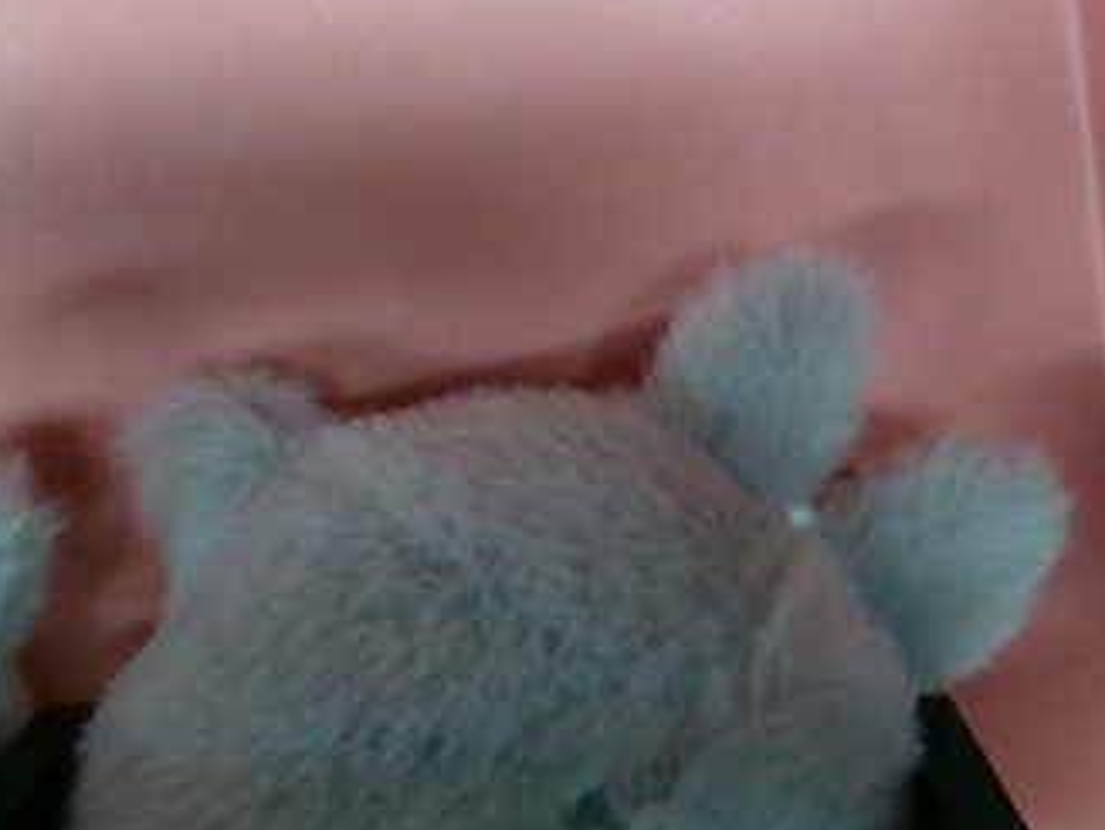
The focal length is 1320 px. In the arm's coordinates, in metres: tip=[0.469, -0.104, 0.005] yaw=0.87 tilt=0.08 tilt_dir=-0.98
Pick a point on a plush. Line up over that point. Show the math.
Plush: pixel (506, 719)
Where the gripper would land: (505, 667)
Error right in the image ≈ 0.004 m
Error up in the image ≈ 0.026 m (measured in the arm's xy plane; from this camera angle, the point appears below the landing spot)
Image right, in the arm's axes = (cos(yaw), sin(yaw)) = (cos(0.87), sin(0.87)) = (0.645, 0.764)
Image up, in the arm's axes = (-sin(yaw), cos(yaw)) = (-0.764, 0.645)
Move = error right × image right + error up × image up = 0.004 × (0.645, 0.764) + 0.026 × (-0.764, 0.645) = (-0.017, 0.020) m
Target = tip + move = (0.469, -0.104) + (-0.017, 0.020) = (0.452, -0.084) m
Distance to move = √((-0.017)² + 0.020²) = 0.026 m
Lined up before the move (within 0.02 m)? 0.026 ≥ 0.02, so no
